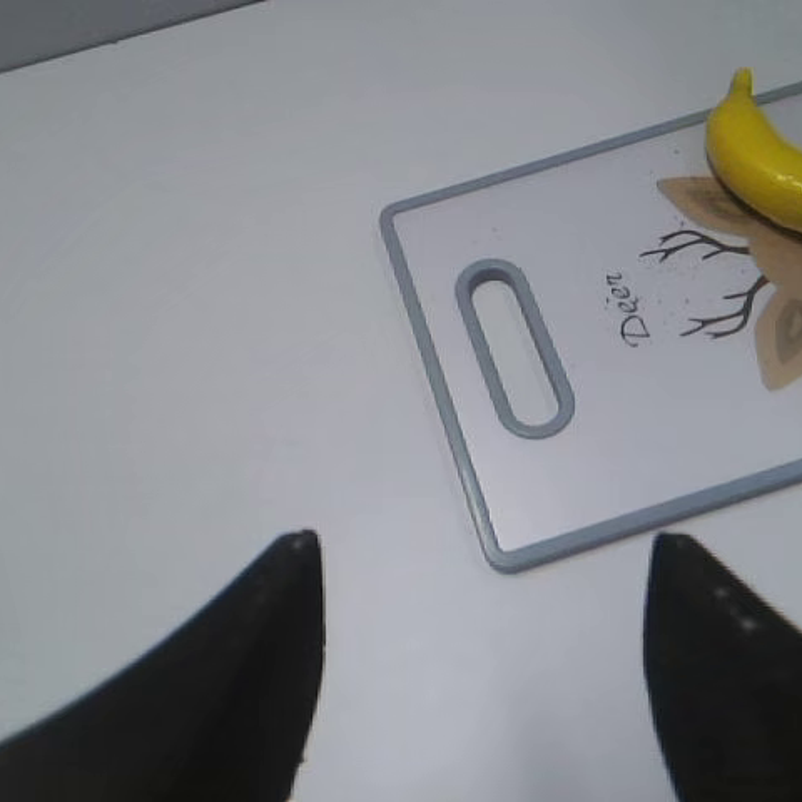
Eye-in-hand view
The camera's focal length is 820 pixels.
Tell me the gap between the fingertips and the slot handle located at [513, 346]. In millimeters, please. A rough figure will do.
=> 312 millimeters
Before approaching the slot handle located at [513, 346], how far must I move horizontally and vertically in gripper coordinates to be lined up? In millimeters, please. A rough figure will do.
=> right: 20 millimeters, down: 63 millimeters
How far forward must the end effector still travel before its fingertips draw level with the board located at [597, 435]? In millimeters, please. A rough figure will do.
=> 262 millimeters
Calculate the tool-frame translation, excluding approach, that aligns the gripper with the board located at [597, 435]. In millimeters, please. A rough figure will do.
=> right: 60 millimeters, down: 94 millimeters
